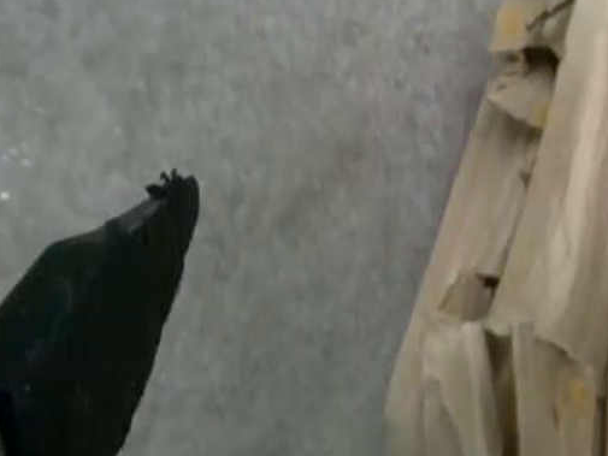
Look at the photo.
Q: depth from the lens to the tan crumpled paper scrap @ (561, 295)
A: I'd estimate 11.6 centimetres.
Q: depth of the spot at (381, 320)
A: I'd estimate 18.1 centimetres.
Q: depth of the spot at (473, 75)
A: I'd estimate 19.8 centimetres.
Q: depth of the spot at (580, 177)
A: I'd estimate 12.1 centimetres.
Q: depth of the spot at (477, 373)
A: I'd estimate 12.0 centimetres.
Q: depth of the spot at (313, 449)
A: I'd estimate 17.4 centimetres.
